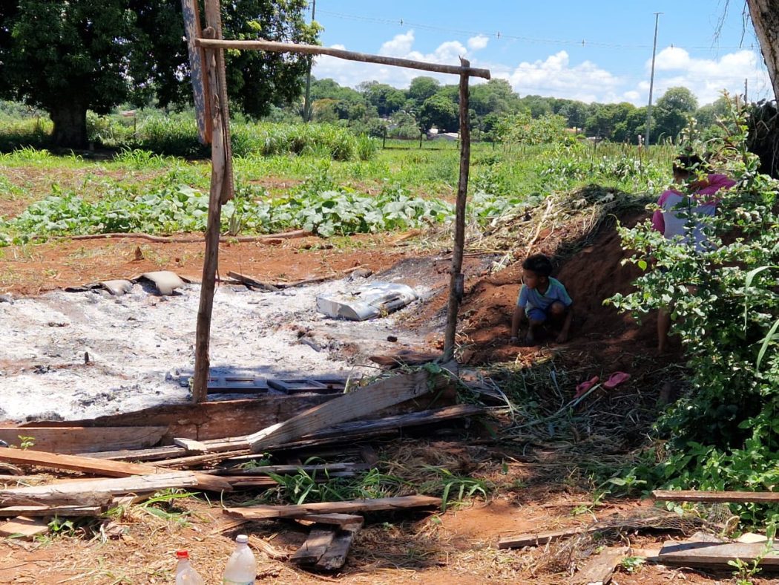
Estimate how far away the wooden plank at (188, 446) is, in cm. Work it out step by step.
Edges: (173, 441), (207, 449)
Real span ≈ 18.8 cm
Span in the image = √((207 - 173)² + (449 - 441)²) = 35 px
Focal length ≈ 780 px
Distance = focal length × real span / span in the image = 780 × 18.8 / 35 = 419.0 cm
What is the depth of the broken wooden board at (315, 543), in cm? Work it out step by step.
Edges: (328, 527), (300, 565)
Real span ≈ 20.1 cm
Span in the image = √((328 - 300)² + (565 - 527)²) = 47 px
Distance = focal length × real span / span in the image = 780 × 20.1 / 47 = 333.6 cm
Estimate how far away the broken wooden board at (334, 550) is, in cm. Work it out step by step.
Edges: (352, 531), (324, 572)
Real span ≈ 20.6 cm
Span in the image = √((352 - 324)² + (572 - 531)²) = 50 px
Distance = focal length × real span / span in the image = 780 × 20.6 / 50 = 321.4 cm
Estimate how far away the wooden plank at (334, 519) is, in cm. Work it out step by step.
Edges: (298, 517), (362, 522)
Real span ≈ 29.4 cm
Span in the image = √((362 - 298)² + (522 - 517)²) = 64 px
Distance = focal length × real span / span in the image = 780 × 29.4 / 64 = 358.3 cm
